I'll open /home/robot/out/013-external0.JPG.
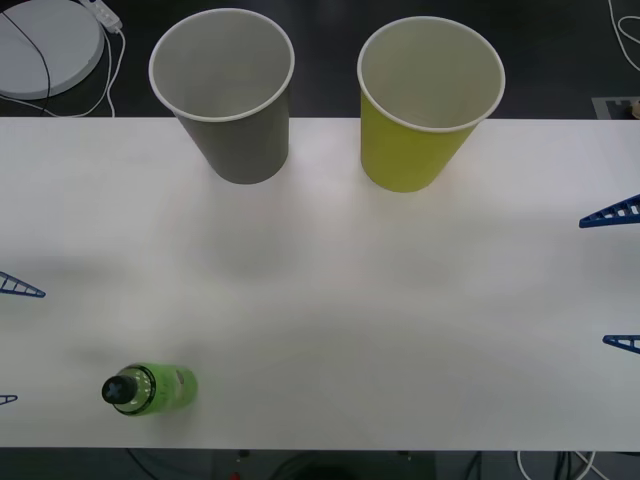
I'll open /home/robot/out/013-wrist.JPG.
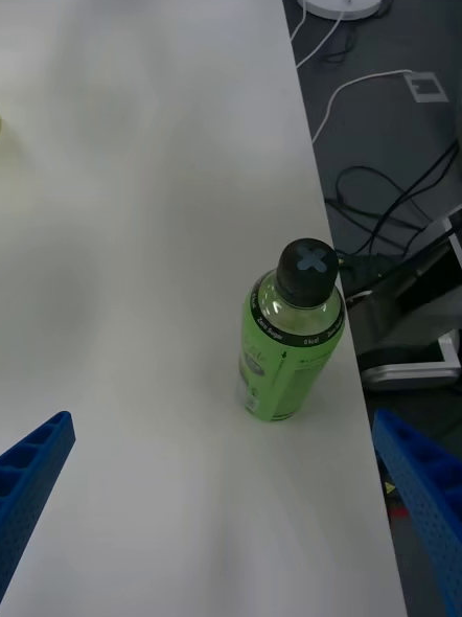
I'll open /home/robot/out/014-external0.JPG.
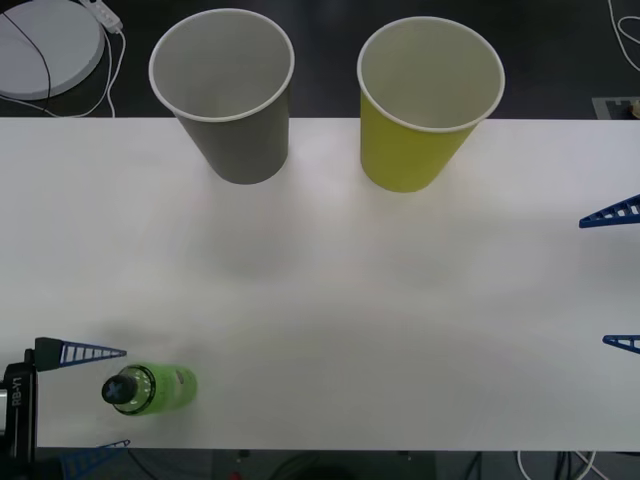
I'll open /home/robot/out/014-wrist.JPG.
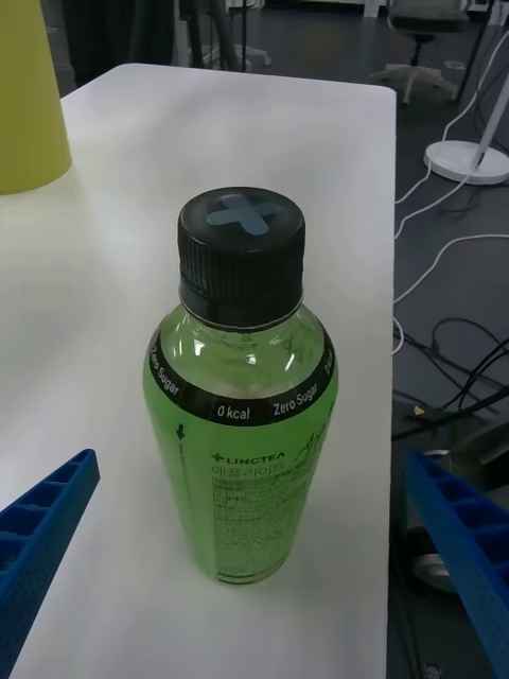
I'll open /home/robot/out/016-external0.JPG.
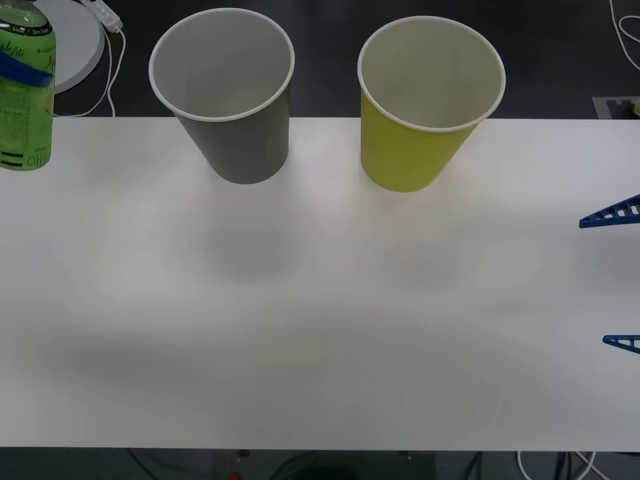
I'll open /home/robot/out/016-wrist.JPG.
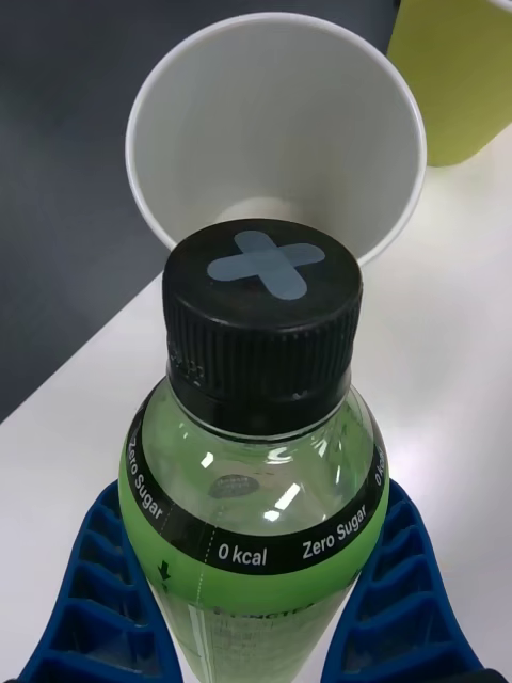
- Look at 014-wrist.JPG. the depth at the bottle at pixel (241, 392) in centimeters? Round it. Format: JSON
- {"value_cm": 11}
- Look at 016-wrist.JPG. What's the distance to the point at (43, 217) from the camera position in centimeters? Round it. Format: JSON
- {"value_cm": 91}
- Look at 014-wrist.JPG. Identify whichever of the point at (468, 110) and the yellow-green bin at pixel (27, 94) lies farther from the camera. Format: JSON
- {"value": "point at (468, 110)"}
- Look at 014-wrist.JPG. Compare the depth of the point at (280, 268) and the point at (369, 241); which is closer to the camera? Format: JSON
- {"value": "point at (280, 268)"}
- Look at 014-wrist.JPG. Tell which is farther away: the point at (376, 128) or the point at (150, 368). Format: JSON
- {"value": "point at (376, 128)"}
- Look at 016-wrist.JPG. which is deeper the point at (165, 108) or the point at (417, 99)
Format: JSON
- {"value": "point at (417, 99)"}
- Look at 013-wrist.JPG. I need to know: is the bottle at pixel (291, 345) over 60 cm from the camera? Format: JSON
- {"value": false}
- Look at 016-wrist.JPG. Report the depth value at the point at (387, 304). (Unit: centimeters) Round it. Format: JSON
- {"value_cm": 51}
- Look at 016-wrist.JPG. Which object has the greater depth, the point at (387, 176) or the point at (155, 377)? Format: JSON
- {"value": "point at (155, 377)"}
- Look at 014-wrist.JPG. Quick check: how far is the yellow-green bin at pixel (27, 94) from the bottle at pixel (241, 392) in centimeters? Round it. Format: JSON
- {"value_cm": 52}
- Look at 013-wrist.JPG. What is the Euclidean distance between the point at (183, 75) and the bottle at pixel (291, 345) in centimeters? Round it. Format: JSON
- {"value_cm": 57}
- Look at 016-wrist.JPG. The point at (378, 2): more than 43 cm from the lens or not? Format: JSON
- {"value": true}
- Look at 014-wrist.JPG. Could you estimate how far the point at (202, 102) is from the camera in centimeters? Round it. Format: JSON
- {"value_cm": 76}
